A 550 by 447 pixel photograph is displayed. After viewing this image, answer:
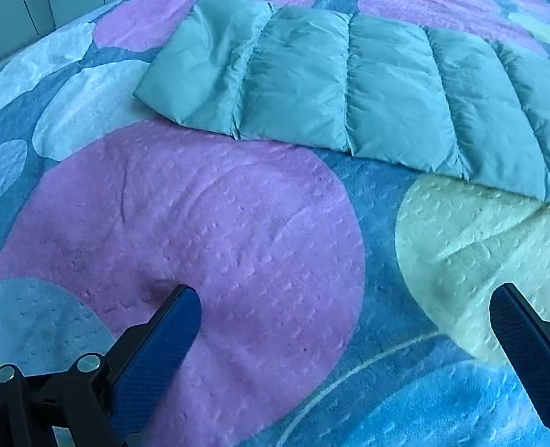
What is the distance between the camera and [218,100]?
15.5cm

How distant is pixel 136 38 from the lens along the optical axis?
0.209m

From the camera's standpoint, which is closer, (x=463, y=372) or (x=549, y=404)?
(x=549, y=404)

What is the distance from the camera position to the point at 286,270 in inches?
4.69

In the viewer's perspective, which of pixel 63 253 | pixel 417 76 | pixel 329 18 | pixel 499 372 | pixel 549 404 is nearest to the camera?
pixel 549 404

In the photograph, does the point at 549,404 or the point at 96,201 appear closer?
the point at 549,404

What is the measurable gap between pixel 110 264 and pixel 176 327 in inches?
1.67

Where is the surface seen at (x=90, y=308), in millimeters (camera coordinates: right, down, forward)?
(-68, 31, 112)

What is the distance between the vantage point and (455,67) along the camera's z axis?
16.8cm

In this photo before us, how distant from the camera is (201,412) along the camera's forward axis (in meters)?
0.095

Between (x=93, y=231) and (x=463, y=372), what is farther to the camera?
(x=93, y=231)

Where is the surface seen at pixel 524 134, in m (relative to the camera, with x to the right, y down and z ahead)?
(0.124, -0.044, 0.140)

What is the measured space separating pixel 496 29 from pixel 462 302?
266 mm

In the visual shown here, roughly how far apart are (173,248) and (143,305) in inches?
0.95

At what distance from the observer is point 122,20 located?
0.228m

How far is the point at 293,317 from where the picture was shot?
0.363ft

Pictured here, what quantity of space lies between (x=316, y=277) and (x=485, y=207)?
0.261ft

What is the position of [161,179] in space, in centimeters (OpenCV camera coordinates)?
(-4.8, -1.7, 14.1)

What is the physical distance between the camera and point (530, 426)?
82 mm

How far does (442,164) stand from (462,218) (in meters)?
0.025

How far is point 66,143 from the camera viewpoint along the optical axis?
157 mm

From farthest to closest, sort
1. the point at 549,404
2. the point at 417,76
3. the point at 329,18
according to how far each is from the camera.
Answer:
the point at 329,18
the point at 417,76
the point at 549,404

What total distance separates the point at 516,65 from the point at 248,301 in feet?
0.711
